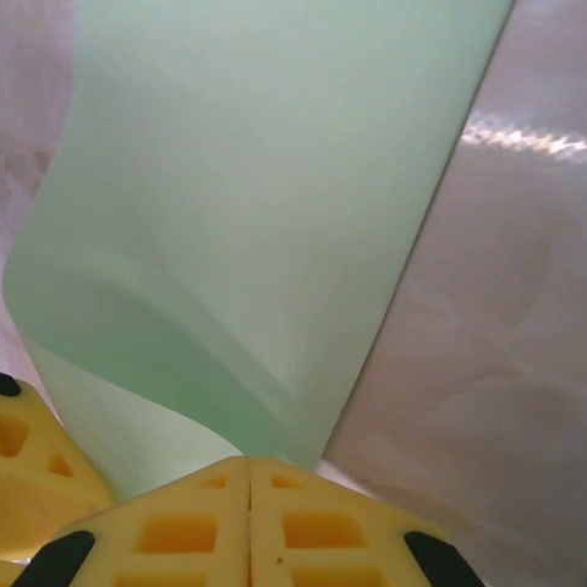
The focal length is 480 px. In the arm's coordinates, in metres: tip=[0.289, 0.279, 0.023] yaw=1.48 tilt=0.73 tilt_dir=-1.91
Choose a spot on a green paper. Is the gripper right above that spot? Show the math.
Green paper: pixel (215, 241)
Going straight down, the gripper lands at: (290, 452)
Offset right in the picture ≈ -0.019 m
Offset up in the picture ≈ 0.043 m
Picture right, in the arm's axes = (cos(yaw), sin(yaw)) = (cos(1.48), sin(1.48)) = (0.091, 0.996)
Picture up, in the arm's axes = (-sin(yaw), cos(yaw)) = (-0.996, 0.091)
Move = offset right · picture right + offset up · picture up = -0.019 · (0.091, 0.996) + 0.043 · (-0.996, 0.091) = (-0.045, -0.015) m
Target = tip + move = (0.289, 0.279) + (-0.045, -0.015) = (0.244, 0.264) m
Distance to move = √((-0.045)² + (-0.015)²) = 0.047 m
Lined up (within 0.02 m)? 0.047 ≥ 0.02, so no
